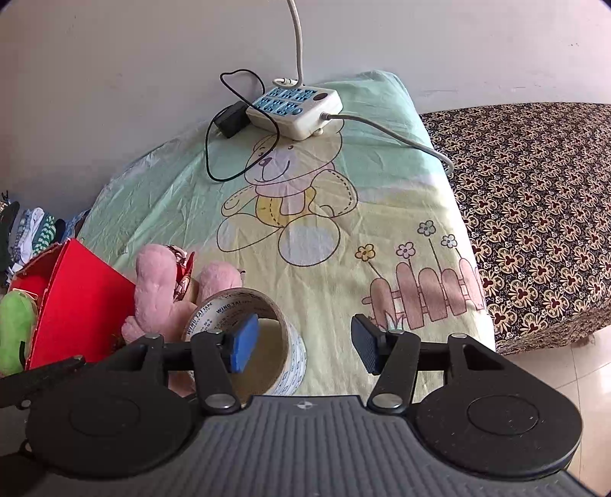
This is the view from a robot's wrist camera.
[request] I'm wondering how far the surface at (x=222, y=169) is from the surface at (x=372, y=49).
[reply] 340 mm
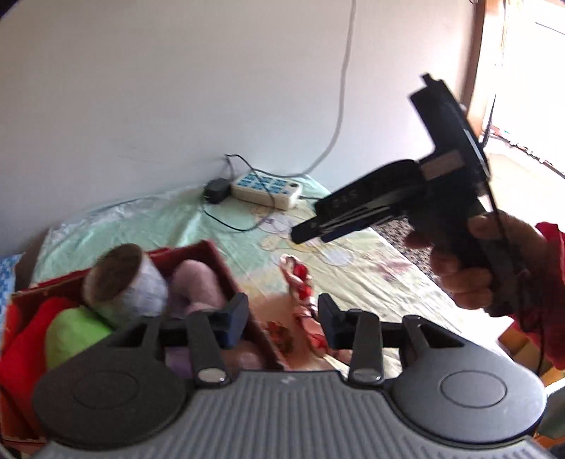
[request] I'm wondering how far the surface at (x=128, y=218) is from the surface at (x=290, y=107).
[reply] 501 mm
